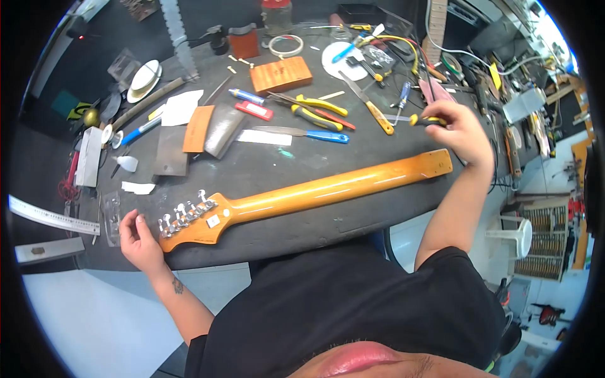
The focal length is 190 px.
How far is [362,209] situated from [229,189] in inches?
10.14

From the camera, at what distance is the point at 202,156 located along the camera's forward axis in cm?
34.9

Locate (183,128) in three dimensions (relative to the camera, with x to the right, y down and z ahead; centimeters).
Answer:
(-24.1, -11.7, 31.5)

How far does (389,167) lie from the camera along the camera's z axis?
358mm

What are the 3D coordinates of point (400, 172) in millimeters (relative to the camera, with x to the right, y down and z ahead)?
(185, -30, 346)

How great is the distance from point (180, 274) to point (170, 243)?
40.47 inches

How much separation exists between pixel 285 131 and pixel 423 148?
31.4cm

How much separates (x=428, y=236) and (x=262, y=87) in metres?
0.474

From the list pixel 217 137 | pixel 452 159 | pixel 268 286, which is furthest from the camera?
pixel 452 159

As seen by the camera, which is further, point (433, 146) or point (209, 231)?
point (433, 146)

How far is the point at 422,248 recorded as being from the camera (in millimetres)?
364

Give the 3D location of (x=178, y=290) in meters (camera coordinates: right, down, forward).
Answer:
(-0.264, 0.213, 0.294)

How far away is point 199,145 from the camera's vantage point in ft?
1.045

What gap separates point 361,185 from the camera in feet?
1.110

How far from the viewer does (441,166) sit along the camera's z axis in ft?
1.146

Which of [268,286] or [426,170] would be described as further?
[426,170]

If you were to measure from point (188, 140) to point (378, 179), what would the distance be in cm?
36.8

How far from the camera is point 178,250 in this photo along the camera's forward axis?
1.060 ft

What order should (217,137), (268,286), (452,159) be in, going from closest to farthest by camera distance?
(268,286) < (217,137) < (452,159)

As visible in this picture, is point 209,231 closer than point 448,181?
Yes

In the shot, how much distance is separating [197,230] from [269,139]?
22.1 cm

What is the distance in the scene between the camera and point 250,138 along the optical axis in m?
0.371

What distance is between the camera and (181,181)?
1.123 ft
